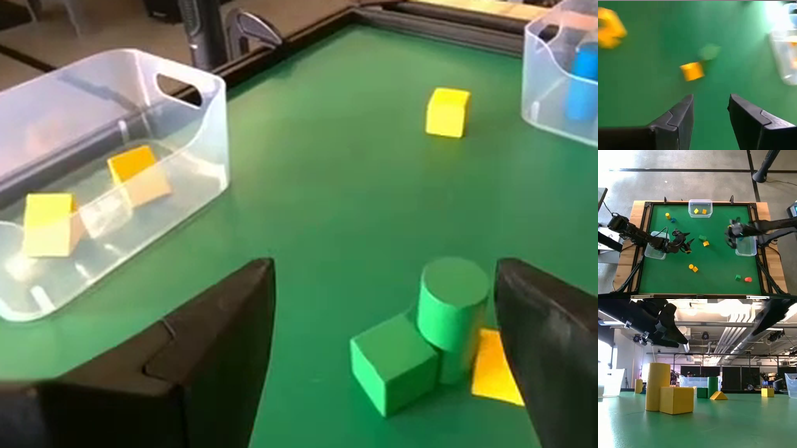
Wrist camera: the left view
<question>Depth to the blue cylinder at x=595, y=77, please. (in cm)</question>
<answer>I'd say 40.7 cm.</answer>
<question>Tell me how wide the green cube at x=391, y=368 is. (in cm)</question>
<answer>My estimate is 3.8 cm.</answer>
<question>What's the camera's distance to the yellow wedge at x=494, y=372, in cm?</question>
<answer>It's 24.6 cm away.</answer>
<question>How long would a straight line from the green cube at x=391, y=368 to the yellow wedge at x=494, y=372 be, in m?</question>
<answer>0.055 m</answer>
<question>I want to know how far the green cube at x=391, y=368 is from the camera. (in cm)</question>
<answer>Around 22.8 cm.</answer>
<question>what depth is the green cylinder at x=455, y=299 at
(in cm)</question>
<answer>Its depth is about 21.8 cm.</answer>
